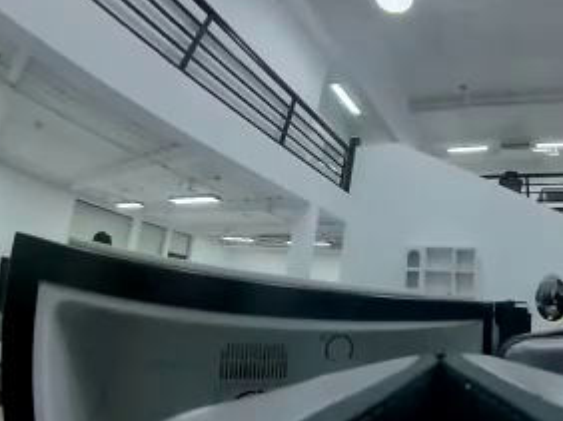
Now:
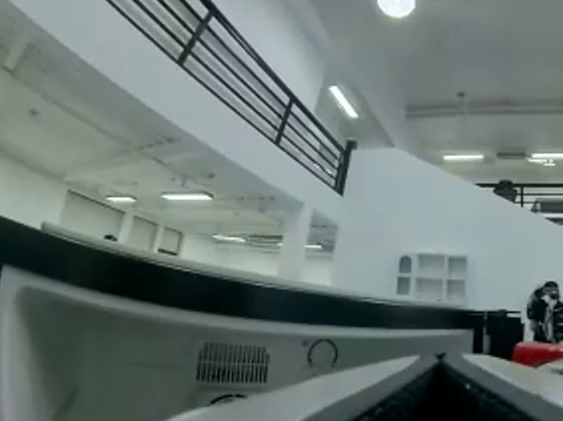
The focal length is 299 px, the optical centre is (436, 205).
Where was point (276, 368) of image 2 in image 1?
[295, 364]
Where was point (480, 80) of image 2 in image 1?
[481, 72]
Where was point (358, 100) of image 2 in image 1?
[360, 97]
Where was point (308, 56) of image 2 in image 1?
[308, 56]
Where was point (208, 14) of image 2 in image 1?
[207, 19]
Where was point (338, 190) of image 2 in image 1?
[344, 187]
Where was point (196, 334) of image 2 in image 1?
[217, 334]
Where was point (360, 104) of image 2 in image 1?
[362, 101]
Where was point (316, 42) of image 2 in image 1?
[316, 41]
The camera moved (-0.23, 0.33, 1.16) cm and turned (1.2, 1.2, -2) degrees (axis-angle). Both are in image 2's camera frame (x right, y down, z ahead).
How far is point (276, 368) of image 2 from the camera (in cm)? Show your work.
Same point in image 1: (295, 364)
Lens distortion: too large to triangulate
Estimated depth: about 33.9 cm
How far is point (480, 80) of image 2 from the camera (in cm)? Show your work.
Same point in image 1: (481, 72)
Lens distortion: too large to triangulate
Estimated depth: about 616.5 cm
